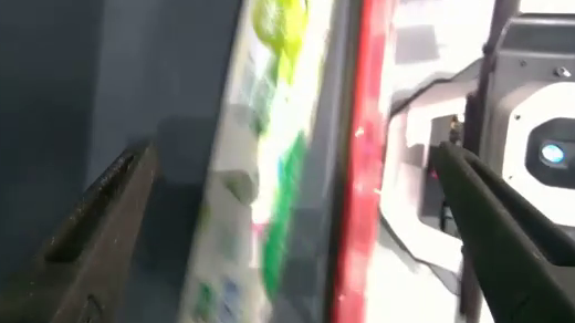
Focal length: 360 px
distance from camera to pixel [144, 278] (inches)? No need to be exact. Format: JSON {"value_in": 8}
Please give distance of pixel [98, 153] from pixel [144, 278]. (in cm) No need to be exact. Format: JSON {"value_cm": 8}
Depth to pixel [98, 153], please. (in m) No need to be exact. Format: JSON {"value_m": 0.21}
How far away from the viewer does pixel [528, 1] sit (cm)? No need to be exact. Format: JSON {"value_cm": 36}
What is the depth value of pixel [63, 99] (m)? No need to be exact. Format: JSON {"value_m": 0.22}
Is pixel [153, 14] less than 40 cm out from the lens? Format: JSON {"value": true}
